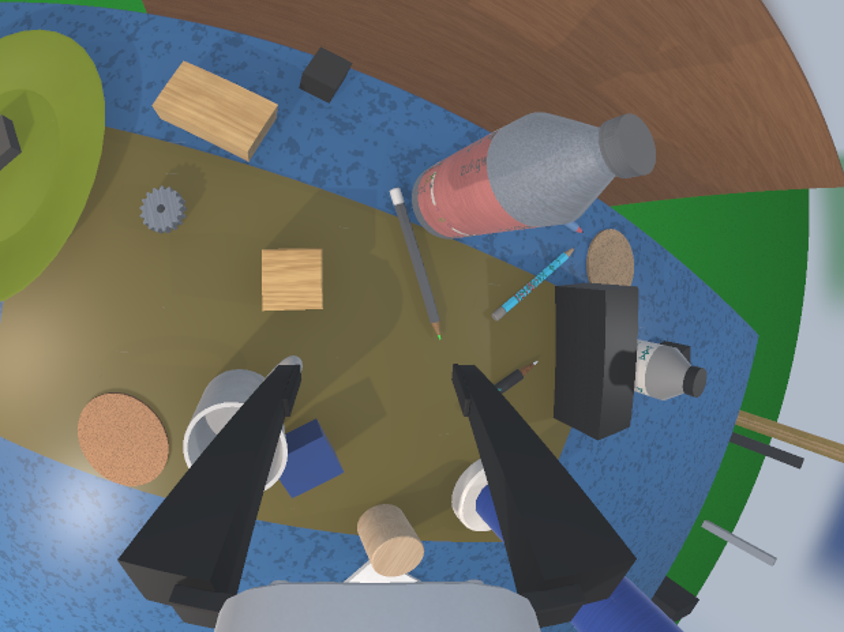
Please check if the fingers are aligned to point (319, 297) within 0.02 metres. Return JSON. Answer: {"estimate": false}
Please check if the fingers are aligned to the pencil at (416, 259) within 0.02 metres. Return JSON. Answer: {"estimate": false}
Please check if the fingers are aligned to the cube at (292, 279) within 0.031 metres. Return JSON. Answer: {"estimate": false}
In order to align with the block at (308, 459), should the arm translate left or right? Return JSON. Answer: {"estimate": "left"}
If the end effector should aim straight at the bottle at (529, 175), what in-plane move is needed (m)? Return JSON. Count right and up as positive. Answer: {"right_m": 0.081, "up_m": 0.087}
